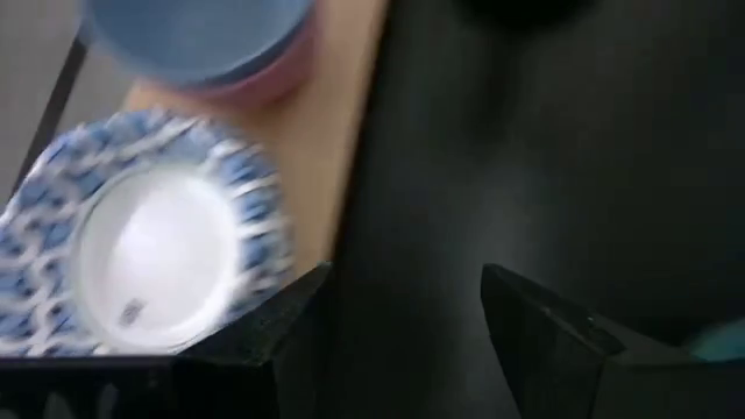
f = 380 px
The blue bowl at pixel (192, 42) sideways from the fingers: how far (centimeters)? Tell me briefly.
About 13.1cm to the left, I think.
How far past the fingertips, in the pointing direction, is the blue bowl at pixel (192, 42) (centimeters)? Tell me briefly.
Around 17.2cm to go.
Tell me which way, left or right, the TCP should go for the blue-patterned white bowl at pixel (146, 254). Tell me briefly.
Confirmed: left.
How far forward must the end effector still travel before its fingertips come level with the blue-patterned white bowl at pixel (146, 254) (centimeters)? Tell me briefly.
15.1cm ahead.
